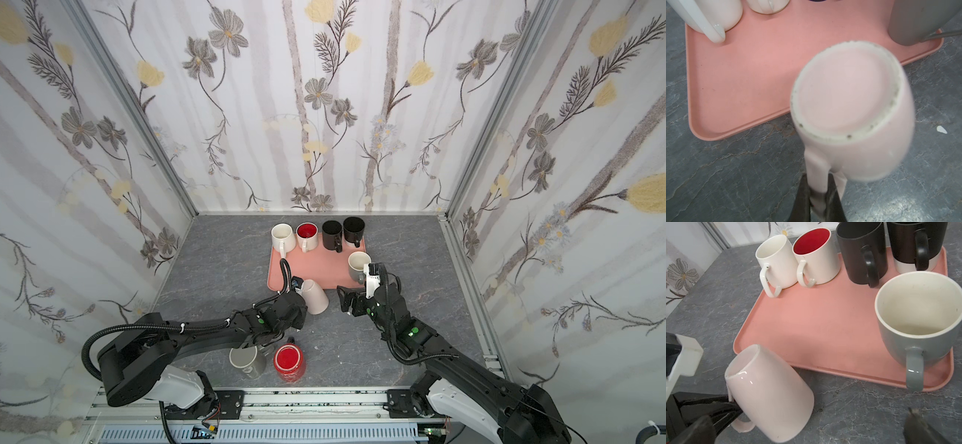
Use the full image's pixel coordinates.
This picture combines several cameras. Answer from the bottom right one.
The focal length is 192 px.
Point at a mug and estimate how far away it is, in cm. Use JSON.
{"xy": [770, 389], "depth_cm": 21.5}
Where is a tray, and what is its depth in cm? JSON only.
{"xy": [809, 318], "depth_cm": 37.8}
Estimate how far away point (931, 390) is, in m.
0.227
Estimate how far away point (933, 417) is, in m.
0.221
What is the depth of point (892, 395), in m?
0.250
